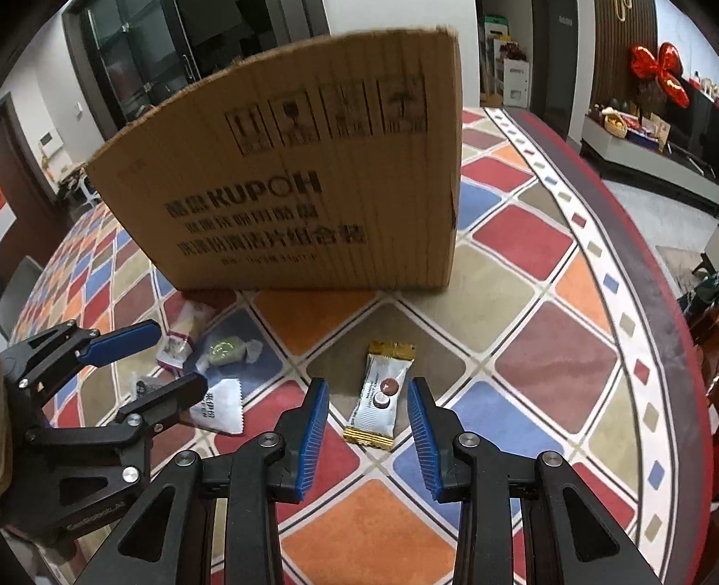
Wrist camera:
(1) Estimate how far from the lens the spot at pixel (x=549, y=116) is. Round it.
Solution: ~204 cm
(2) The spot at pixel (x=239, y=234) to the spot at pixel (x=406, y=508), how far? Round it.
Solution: ~17 cm
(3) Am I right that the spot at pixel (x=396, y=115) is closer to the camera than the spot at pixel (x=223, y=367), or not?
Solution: Yes
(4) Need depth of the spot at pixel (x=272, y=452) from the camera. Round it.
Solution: ~7 cm
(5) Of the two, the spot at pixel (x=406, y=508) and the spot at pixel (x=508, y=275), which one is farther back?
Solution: The spot at pixel (x=508, y=275)
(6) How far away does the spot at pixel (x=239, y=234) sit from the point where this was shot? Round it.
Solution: ~16 cm
